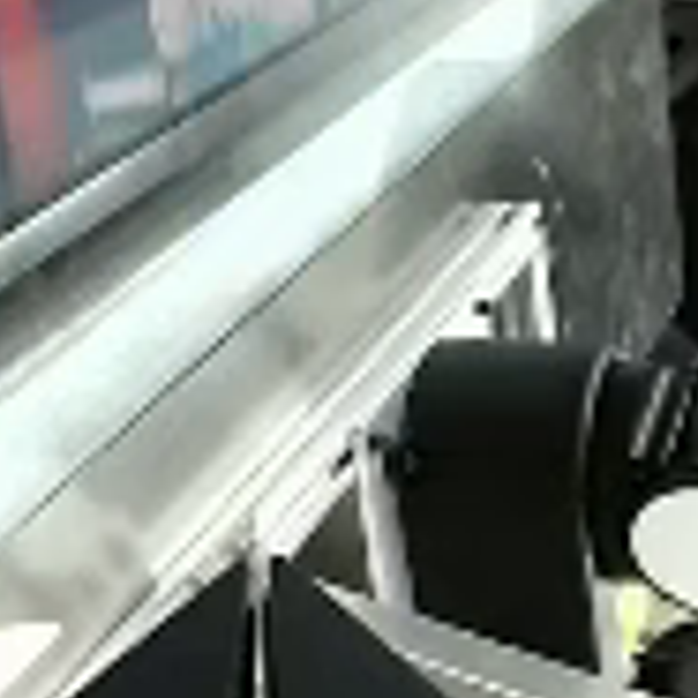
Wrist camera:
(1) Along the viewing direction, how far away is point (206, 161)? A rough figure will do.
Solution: ~58 centimeters
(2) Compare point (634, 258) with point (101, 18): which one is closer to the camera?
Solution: Point (101, 18)
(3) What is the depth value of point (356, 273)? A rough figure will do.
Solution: ~69 centimeters
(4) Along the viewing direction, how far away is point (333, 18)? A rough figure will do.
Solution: ~67 centimeters
